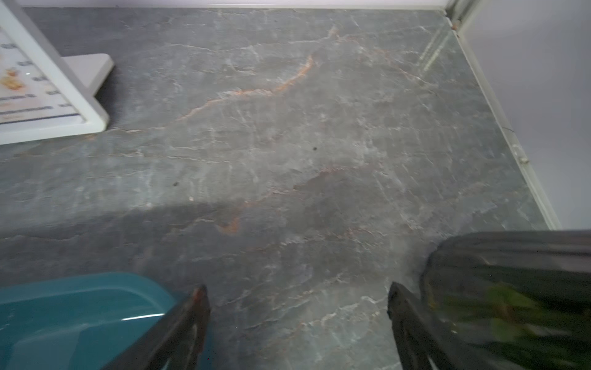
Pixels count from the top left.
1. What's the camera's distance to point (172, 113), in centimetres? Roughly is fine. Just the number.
24
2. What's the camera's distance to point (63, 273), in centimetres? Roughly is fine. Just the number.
17
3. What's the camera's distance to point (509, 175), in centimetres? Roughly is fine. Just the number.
22
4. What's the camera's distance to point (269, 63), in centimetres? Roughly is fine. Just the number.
27
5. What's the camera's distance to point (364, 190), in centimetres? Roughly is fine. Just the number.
21
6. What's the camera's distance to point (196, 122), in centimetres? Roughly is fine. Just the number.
23
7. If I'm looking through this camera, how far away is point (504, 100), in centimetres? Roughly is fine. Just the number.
27
